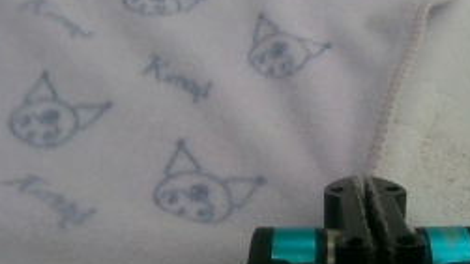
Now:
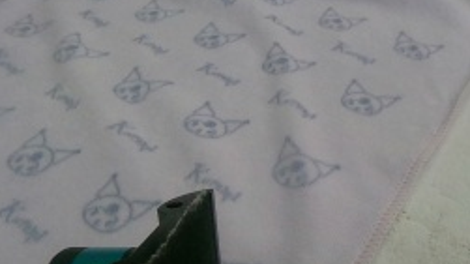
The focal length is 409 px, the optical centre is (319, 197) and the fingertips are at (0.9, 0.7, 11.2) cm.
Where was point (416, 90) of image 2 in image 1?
out of view
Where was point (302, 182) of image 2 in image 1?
[288, 69]
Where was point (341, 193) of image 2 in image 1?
[338, 76]
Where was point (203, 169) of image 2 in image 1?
[161, 62]
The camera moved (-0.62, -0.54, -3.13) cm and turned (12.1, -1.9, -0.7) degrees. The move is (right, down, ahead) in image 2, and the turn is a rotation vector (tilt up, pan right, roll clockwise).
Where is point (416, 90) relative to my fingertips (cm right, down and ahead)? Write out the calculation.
Match in image 1: out of view, so can't triangulate
Estimated depth ≈ 21.8 cm
Right of the camera = (x - centre x) * depth / focal length = (416 - 319) * 21.8 / 409 = 5.2 cm
Down from the camera = (y - centre y) * depth / focal length = (90 - 197) * 21.8 / 409 = -5.7 cm
From the fingertips = (right, down, depth) - fingertips = (5.2, -5.7, 21.8) - (0.9, 0.7, 11.2) = (4.3, -6.4, 10.6) cm
Would closing now pinch that exact spot? no
